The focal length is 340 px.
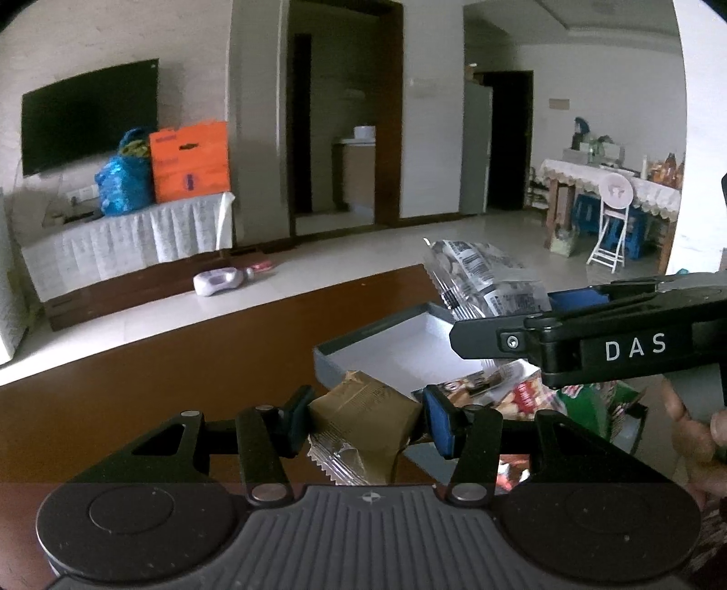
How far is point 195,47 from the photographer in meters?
1.513

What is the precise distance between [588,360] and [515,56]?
5662mm

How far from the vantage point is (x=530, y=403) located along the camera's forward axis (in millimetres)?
254

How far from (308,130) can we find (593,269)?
3.246 meters

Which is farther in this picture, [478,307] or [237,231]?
[237,231]

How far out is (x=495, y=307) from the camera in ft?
0.546

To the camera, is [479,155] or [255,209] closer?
[255,209]

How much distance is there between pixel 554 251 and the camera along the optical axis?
2726 mm

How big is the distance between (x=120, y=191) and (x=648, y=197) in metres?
3.287

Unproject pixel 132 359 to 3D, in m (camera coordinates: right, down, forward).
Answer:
(-0.321, 0.070, 0.381)

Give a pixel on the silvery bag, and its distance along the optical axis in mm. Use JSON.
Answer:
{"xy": [482, 282], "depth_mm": 170}

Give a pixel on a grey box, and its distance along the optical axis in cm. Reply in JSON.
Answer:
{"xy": [364, 338], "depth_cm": 40.3}

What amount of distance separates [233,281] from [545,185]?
4381mm

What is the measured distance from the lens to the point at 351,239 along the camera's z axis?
9.049ft

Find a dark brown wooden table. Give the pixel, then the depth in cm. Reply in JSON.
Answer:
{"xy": [159, 377], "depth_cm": 35.6}

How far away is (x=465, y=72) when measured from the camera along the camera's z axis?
2891 millimetres

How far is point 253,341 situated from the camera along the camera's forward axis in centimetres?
43.6

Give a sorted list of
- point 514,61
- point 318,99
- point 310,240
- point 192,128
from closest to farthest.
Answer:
point 192,128, point 310,240, point 318,99, point 514,61

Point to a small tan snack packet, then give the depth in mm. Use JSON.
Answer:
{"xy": [364, 420], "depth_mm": 122}

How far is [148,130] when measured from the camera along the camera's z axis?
5.059ft

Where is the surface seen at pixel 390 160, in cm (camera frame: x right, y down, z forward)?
(19.4, -132.8, 290.5)
